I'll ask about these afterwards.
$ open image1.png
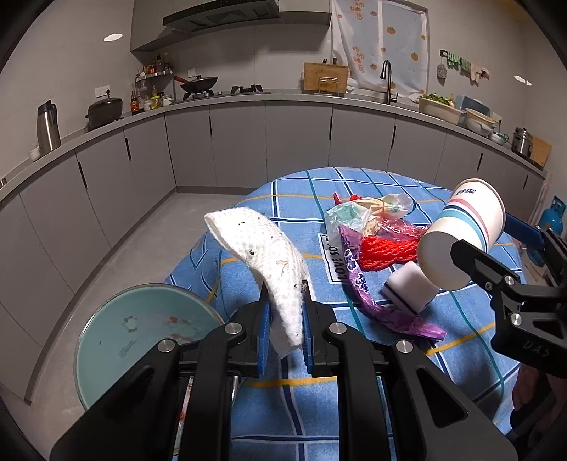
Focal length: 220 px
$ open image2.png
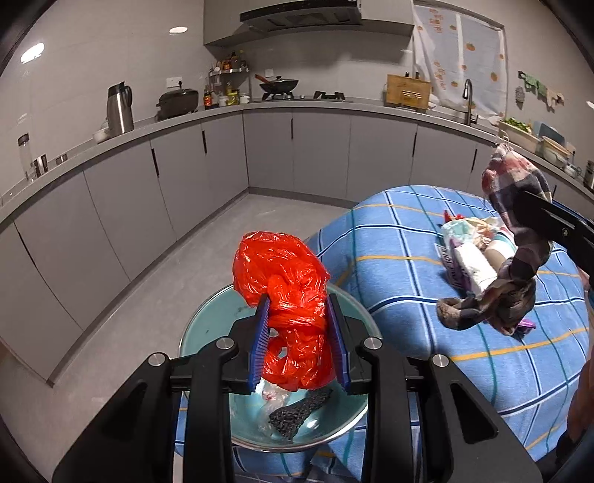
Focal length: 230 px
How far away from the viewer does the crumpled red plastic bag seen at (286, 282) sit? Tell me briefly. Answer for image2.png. The crumpled red plastic bag seen at (286, 282) sits about 0.114 meters away.
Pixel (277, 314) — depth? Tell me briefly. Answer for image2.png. Somewhere near 0.103 meters.
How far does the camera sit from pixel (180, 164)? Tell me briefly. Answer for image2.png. Approximately 1.122 meters.
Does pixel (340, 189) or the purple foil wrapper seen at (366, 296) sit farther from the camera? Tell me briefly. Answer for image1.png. Pixel (340, 189), it's more distant.
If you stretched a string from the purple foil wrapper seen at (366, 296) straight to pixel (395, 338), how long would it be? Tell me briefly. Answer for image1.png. Roughly 0.056 meters in a straight line.
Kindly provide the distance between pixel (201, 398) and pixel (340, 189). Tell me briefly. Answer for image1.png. 0.443 meters
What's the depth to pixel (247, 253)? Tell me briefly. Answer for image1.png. About 0.118 meters from the camera.
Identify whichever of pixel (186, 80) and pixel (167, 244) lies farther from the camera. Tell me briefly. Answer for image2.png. The more distant is pixel (186, 80).
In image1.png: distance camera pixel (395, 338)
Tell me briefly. The camera is 0.182 meters from pixel (395, 338).
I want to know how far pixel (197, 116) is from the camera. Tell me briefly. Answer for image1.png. Looks like 1.321 meters.
